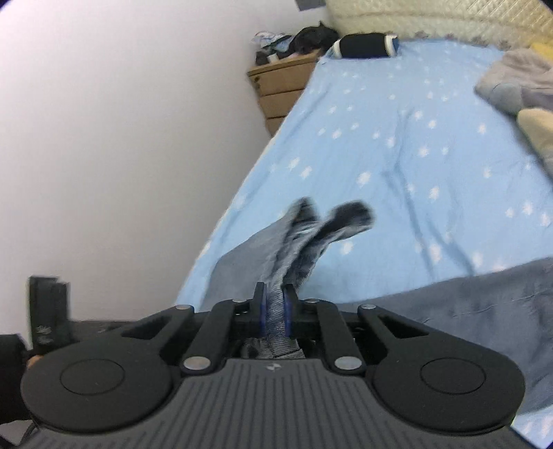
the spot at pixel column 247, row 95 z distance from camera (inches): 48.2
the black roll range from camera (inches): 34.0
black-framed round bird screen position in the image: Can't see any black-framed round bird screen.
